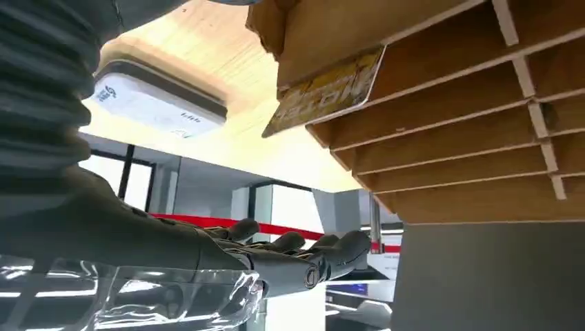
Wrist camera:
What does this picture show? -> A dark robotic hand reaches out beside a light wooden surface, near a brown divided box with a yellowish card at its edge.
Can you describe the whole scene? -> The view is tilted, with a dark robotic hand and a ribbed black sleeve on the left and clear plastic below it. A brown box split into compartments is at the upper right with a yellowish card by its edge, and a white device sits on a light wooden surface at the upper left. Behind them is a room with grey walls, bright windows or panels and a red stripe.
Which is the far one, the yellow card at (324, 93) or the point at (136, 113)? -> the point at (136, 113)
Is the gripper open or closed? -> The robot hand looks open, with its dark fingers extended.
